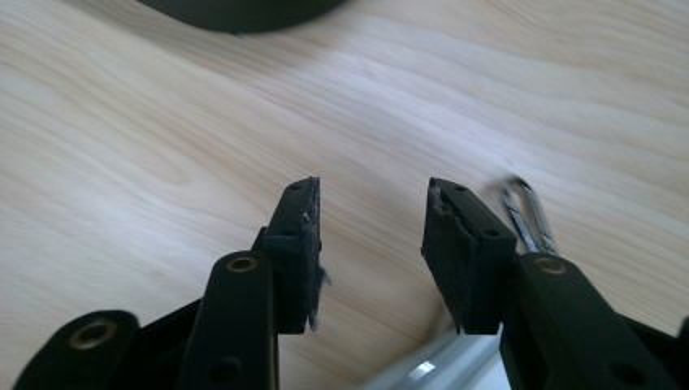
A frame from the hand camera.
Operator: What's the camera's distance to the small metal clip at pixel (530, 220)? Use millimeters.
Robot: 155mm
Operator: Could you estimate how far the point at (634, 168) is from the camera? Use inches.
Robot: 6.3in
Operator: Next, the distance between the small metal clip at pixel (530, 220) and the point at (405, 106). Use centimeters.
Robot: 7.4cm
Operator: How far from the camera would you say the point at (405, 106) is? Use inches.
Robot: 6.2in
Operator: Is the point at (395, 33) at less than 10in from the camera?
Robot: yes
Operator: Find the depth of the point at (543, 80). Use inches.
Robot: 6.3in
